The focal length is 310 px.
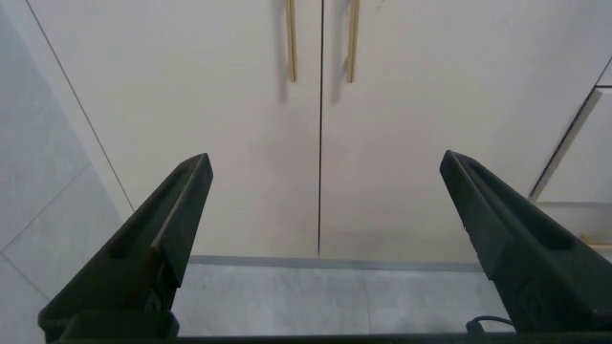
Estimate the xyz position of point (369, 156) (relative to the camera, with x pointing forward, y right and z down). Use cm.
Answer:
(55.2, 11.0, -3.4)

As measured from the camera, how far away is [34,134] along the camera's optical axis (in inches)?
18.44

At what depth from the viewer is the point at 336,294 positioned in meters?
0.796

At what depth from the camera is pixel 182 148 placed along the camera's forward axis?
0.552 metres

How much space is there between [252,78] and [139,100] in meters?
0.194

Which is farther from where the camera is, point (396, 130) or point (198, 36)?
point (396, 130)

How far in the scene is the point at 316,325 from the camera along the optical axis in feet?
2.435

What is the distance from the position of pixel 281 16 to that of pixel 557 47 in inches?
15.05

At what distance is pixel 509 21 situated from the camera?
15.98 inches

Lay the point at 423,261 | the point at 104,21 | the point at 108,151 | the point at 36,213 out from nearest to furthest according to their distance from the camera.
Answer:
the point at 104,21 → the point at 36,213 → the point at 108,151 → the point at 423,261

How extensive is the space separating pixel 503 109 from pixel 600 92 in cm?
13.5

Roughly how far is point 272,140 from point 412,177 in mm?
268

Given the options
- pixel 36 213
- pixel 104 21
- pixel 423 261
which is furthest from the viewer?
pixel 423 261

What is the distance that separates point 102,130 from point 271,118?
29.8 centimetres

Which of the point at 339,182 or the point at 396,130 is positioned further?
the point at 339,182

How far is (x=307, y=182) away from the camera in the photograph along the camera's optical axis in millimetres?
595

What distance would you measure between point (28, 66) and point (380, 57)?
0.521 m

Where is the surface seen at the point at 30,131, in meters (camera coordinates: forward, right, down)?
(0.462, -0.422, -0.067)

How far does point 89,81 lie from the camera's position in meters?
0.479

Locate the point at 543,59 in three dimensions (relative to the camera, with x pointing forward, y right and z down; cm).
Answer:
(43.6, 33.5, -16.4)

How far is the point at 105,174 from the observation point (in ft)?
1.951

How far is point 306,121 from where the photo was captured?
0.512 meters
